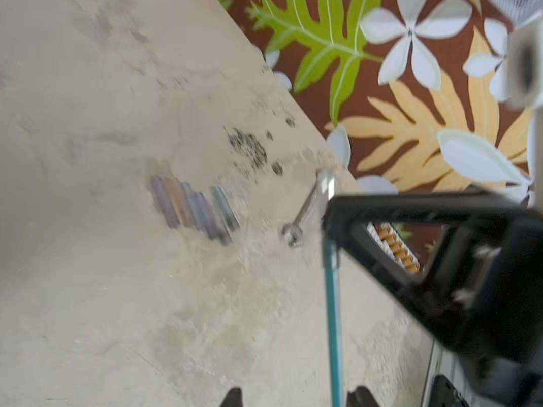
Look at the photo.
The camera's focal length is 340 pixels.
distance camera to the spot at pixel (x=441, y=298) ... 147 millimeters
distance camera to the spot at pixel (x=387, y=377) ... 400 millimeters
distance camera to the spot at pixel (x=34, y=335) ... 235 millimeters
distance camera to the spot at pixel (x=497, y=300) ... 133 millimeters
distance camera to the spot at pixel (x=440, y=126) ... 508 millimeters
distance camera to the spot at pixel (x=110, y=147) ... 328 millimeters
